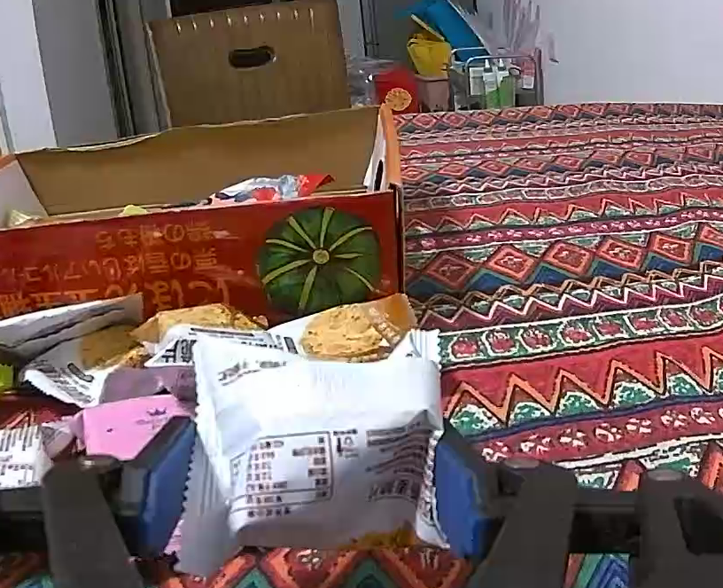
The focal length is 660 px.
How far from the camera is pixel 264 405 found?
0.133m

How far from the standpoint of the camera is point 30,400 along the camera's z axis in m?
0.282

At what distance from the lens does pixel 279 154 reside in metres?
0.510

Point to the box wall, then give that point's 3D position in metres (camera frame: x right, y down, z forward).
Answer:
(132, 257), at (-0.111, -0.017, 0.307)

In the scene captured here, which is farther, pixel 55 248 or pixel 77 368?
pixel 55 248

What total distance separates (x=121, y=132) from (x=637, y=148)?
11.537 ft

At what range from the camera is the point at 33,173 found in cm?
51.7

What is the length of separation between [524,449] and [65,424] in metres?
0.171

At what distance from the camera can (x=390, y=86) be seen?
2000 mm

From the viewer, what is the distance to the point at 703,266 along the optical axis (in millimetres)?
350

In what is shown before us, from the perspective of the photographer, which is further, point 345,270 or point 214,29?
point 214,29

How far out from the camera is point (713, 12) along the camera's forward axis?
946 millimetres

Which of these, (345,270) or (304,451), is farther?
(345,270)

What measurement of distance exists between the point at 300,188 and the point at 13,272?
197 mm

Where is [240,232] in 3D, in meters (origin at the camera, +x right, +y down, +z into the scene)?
(-0.056, -0.028, 0.300)

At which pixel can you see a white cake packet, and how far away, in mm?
[318, 452], 128 mm

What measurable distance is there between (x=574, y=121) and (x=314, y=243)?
516mm

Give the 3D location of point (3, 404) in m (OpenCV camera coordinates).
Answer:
(-0.170, 0.054, 0.280)

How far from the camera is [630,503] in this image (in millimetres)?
91
